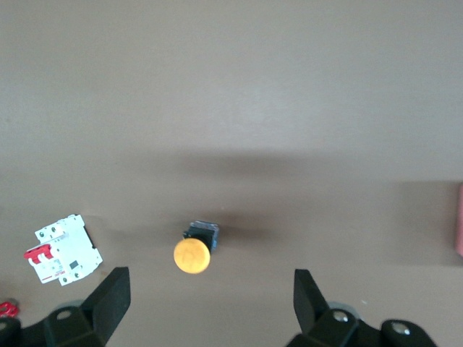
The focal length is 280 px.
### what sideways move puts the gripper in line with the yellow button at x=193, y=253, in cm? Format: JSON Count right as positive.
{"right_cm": -3.0}

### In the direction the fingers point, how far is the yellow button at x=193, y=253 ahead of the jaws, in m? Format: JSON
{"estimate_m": 0.127}

